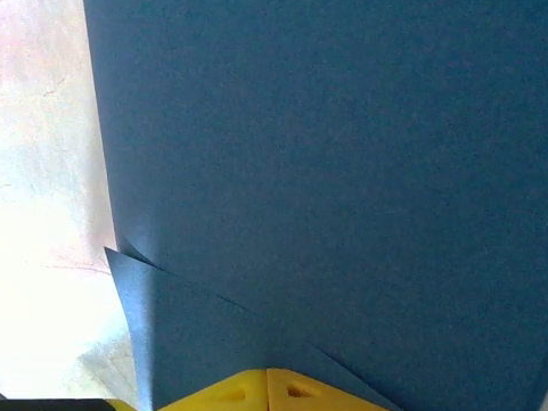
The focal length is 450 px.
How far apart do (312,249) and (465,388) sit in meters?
0.031

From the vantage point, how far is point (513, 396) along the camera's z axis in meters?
0.059

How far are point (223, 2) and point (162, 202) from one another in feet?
0.150

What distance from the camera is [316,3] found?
0.063 meters

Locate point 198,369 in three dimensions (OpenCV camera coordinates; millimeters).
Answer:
(-19, 42, 111)

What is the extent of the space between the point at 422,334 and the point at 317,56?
0.043m

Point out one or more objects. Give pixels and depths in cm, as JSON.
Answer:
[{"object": "pale counter", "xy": [5, 123], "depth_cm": 15.2}]

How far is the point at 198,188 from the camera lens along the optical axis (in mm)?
91

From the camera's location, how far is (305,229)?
7.5 centimetres

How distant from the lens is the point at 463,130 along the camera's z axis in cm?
5.4

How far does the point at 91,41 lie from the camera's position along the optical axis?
4.00 inches

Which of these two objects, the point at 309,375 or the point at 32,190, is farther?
the point at 32,190

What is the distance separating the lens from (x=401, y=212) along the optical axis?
63 millimetres

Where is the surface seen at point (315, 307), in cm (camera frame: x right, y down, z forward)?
(0.7, 1.8, 7.8)

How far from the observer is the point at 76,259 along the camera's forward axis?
143mm

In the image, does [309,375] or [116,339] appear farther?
[116,339]

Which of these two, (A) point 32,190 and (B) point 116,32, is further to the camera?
(A) point 32,190
